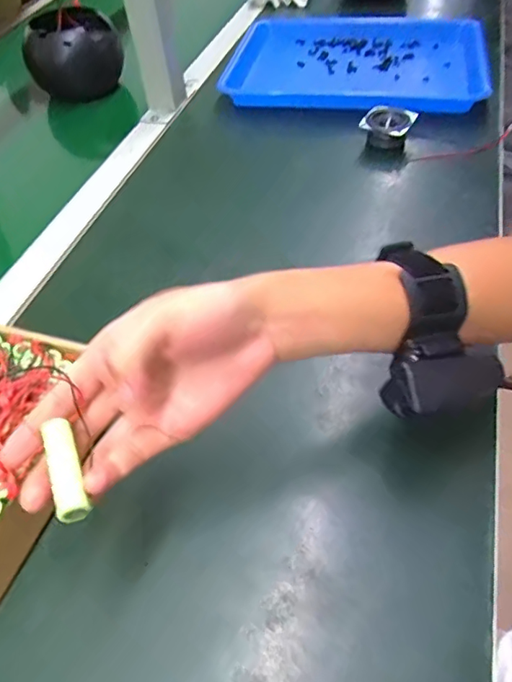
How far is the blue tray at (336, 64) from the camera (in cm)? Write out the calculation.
Opposite edges: (224, 68), (491, 76)
Physical size ≈ 35.9 cm
Apparent size = √((491 − 224)² + (76 − 68)²) = 267 px
Focal length ≈ 520 px
Distance = focal length × physical size / apparent size = 520 × 35.9 / 267 = 69.9 cm
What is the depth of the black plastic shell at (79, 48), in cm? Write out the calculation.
Opposite edges: (22, 54), (123, 54)
Physical size ≈ 13.9 cm
Apparent size = 123 − 22 = 101 px
Distance = focal length × physical size / apparent size = 520 × 13.9 / 101 = 71.6 cm
